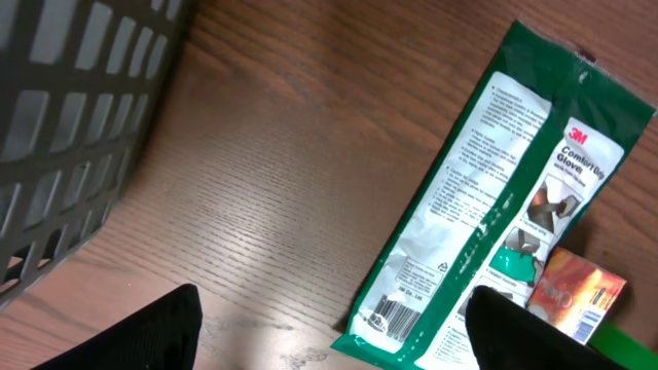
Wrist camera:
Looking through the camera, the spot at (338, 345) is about 284 mm away.
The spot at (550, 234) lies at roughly 266 mm from the camera.
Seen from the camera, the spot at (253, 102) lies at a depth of 253 mm.
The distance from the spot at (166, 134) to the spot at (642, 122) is 375 mm.
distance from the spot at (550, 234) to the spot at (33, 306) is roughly 433 mm
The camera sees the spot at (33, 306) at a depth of 280 mm.
